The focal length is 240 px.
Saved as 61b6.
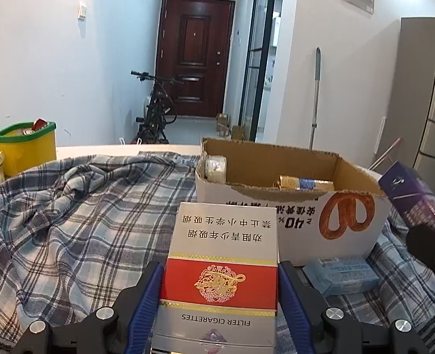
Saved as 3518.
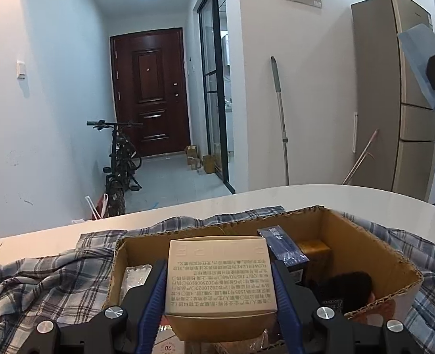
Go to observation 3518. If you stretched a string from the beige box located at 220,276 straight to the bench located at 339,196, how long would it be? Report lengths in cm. Around 45.1cm, point to point.
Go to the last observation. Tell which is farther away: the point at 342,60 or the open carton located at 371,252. The point at 342,60 sits farther back.
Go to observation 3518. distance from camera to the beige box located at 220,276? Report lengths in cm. 10.4cm from the camera.
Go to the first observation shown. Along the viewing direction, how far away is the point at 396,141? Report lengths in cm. I'd estimate 147.7cm.
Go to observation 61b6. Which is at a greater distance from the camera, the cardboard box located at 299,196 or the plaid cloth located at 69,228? The plaid cloth is deeper.
